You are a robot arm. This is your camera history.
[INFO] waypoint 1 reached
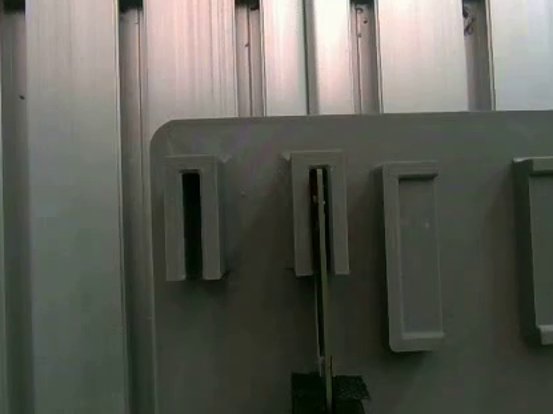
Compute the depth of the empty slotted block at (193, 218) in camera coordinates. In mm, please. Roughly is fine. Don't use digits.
One hundred fifty-three millimetres.
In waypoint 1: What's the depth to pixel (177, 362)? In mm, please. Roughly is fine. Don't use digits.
One hundred seventy-two millimetres.
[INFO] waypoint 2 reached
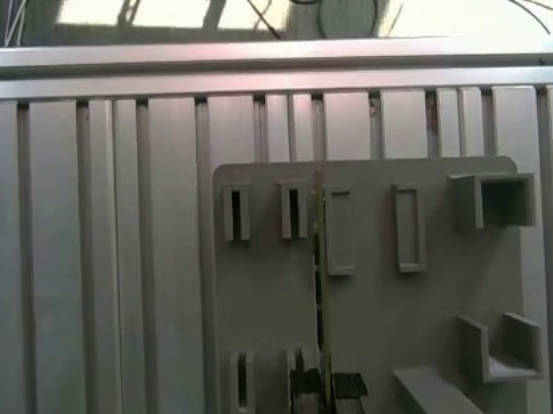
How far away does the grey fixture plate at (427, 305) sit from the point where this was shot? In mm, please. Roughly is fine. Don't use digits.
Three hundred fifty-four millimetres.
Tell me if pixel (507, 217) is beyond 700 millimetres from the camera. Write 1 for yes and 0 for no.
0
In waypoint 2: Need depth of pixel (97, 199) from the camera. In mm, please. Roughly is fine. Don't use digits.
Three hundred fifty-nine millimetres.
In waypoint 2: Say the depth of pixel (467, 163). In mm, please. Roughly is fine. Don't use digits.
Three hundred fifty-six millimetres.
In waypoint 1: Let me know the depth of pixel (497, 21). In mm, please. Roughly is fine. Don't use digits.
One hundred eighty-one millimetres.
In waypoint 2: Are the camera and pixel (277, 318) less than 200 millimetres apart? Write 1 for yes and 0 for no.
0
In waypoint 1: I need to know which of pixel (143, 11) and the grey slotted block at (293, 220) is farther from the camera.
Pixel (143, 11).
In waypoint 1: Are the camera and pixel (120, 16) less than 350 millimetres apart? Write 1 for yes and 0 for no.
1
